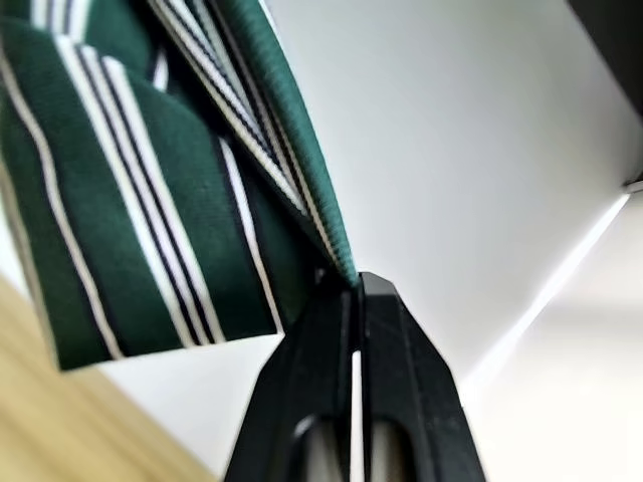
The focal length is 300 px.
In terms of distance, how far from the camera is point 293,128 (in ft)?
0.247

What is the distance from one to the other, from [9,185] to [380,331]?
0.365 feet

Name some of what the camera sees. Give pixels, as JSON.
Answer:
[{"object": "wooden table", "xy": [70, 421]}]

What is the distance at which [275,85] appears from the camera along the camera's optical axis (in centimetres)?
7.3

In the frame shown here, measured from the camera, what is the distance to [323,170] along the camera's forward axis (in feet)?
0.253

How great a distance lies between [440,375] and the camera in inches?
2.39

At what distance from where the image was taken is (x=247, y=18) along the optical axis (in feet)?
0.230

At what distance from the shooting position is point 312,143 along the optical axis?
7.7cm

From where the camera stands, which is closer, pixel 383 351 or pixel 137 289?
pixel 383 351

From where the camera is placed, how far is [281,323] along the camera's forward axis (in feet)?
0.301

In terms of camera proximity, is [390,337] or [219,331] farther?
[219,331]

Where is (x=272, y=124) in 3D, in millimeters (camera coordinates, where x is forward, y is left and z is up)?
(77, 13, 34)

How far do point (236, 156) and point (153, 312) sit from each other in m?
0.054

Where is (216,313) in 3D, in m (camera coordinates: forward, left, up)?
(0.097, 0.034, -0.018)

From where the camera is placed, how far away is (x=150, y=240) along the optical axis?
89 mm

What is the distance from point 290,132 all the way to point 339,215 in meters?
0.024

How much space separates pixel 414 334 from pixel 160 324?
0.076 m
